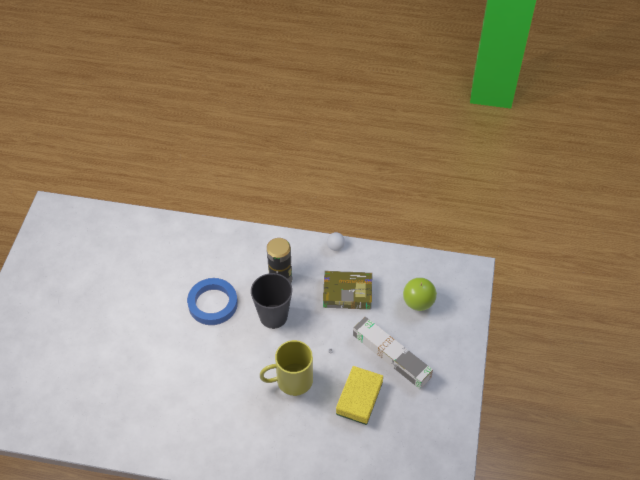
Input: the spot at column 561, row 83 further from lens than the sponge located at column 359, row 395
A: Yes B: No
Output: A: Yes
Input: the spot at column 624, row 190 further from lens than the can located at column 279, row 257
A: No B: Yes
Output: B: Yes
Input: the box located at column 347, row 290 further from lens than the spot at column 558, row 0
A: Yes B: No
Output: B: No
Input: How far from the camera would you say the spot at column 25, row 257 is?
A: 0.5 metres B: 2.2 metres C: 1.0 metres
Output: B: 2.2 metres
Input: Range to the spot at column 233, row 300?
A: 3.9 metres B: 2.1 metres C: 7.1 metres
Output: B: 2.1 metres
